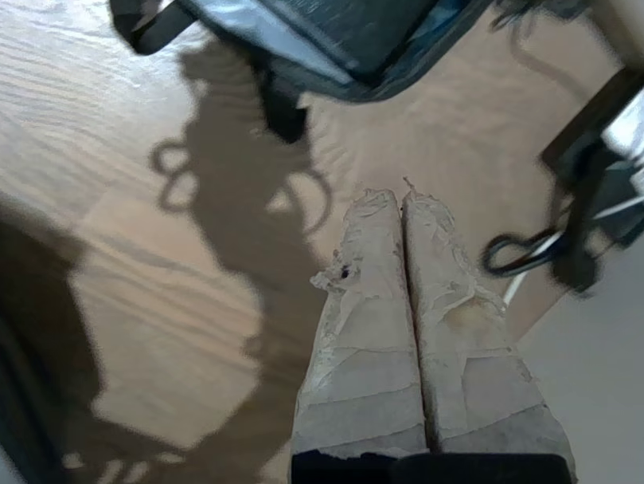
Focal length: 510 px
| depth of the spot at <63, 388> (inches) | 25.2 |
| camera range to the spot at <177, 112> (inches) | 20.9 |
| proximity winner the spot at <266, 445> vs the spot at <45, 176> | spot at <45, 176> |
| additional distance the telephone at <627, 166> beyond the spot at <329, 85> (inches) | 6.7 |
| the spot at <138, 79> z distance from camera (inches) | 20.1 |
